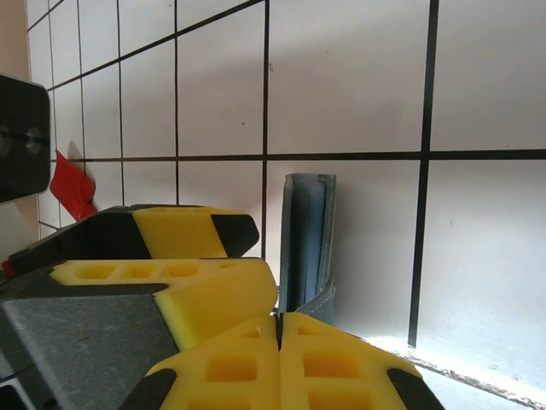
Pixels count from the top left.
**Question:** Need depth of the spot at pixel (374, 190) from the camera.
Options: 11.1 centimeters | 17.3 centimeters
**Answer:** 17.3 centimeters

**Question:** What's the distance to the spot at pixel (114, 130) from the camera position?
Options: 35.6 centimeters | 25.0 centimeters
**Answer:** 35.6 centimeters

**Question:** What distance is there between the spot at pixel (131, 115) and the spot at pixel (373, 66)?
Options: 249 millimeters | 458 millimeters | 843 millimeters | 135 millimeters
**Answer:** 249 millimeters

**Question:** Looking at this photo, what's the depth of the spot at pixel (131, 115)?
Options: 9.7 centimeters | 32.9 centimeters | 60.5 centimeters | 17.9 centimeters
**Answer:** 32.9 centimeters

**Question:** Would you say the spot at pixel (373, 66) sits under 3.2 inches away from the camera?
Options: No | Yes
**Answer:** No

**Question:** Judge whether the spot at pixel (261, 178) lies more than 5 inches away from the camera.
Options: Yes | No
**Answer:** Yes

